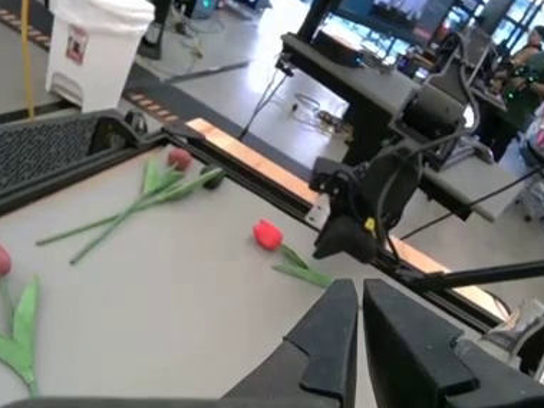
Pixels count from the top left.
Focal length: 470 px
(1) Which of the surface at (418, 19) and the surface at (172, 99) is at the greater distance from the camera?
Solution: the surface at (172, 99)
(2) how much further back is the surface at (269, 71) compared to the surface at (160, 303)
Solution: 3883 millimetres
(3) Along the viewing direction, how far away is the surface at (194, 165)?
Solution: 797 millimetres
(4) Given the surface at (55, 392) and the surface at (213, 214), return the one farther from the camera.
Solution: the surface at (213, 214)
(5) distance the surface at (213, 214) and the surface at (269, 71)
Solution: 3906 millimetres
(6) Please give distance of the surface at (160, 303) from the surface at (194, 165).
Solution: 318 millimetres
